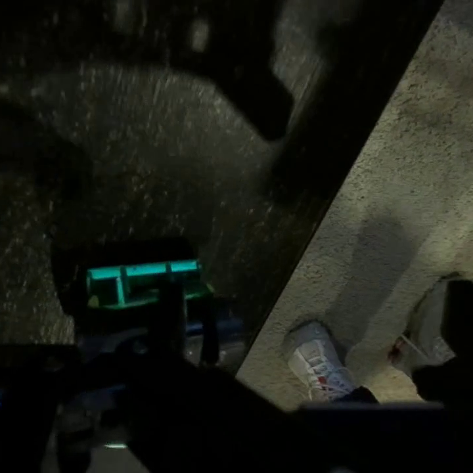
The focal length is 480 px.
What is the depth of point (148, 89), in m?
0.165
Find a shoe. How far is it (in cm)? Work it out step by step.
Location: (311, 357)
Edge pixels: (295, 374), (336, 354)
Size in pixels = √((336 - 295)² + (374 - 354)²) = 46 px
Physical size ≈ 9.2 cm
Depth = focal length · physical size / size in pixels = 480 · 9.2 / 46 = 96.0 cm
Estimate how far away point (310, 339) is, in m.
0.946
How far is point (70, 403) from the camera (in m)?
0.099
